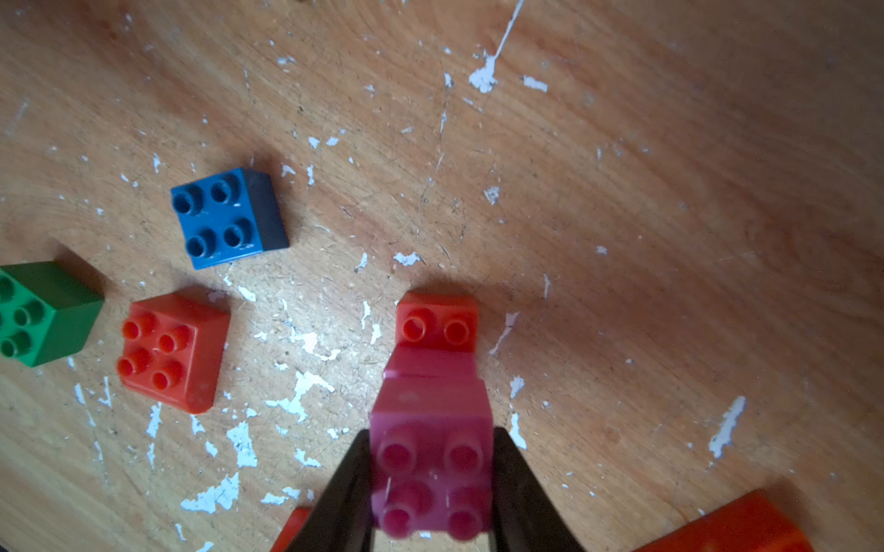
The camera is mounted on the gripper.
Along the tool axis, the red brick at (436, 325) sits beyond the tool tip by 3.3 cm.
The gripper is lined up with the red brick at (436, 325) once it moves 0.0 cm right and 1.8 cm up.
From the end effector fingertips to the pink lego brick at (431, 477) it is 2.3 cm.
